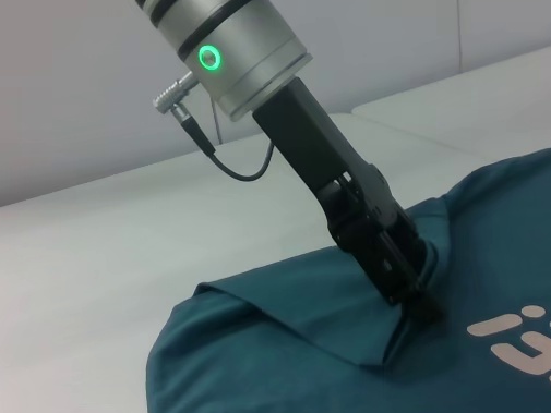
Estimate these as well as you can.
1. Depth comparison between the shirt near (x=273, y=384) and the spot at (x=356, y=26): which is farther?
the spot at (x=356, y=26)
2. Could you estimate how far the spot at (x=324, y=130) is from the camera?
15.2 inches
3. The spot at (x=273, y=289) and the spot at (x=443, y=184): which is further from the camera?
the spot at (x=443, y=184)
4. Compared to the spot at (x=37, y=270), how much farther from the lens is the spot at (x=28, y=38)?
6.7 inches
5. what is distance of the spot at (x=362, y=411) to the camera
14.1 inches
6. Between the spot at (x=28, y=38) and the spot at (x=273, y=289), what's the distance?
19.1 inches
